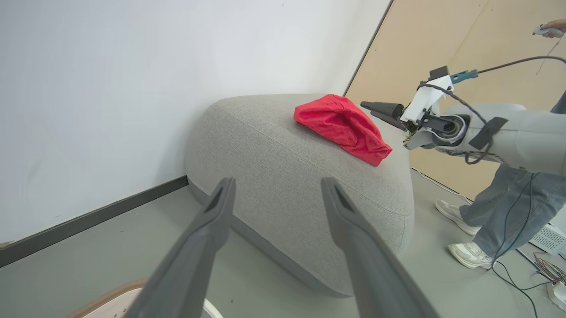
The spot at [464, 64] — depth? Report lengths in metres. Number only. 1.367
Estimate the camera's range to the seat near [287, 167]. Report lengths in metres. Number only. 0.438
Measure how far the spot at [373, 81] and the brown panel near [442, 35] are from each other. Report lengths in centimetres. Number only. 50.6
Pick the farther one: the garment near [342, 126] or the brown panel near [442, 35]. brown panel
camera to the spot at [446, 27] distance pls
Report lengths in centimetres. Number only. 136.6
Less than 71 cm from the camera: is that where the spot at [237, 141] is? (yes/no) Yes.
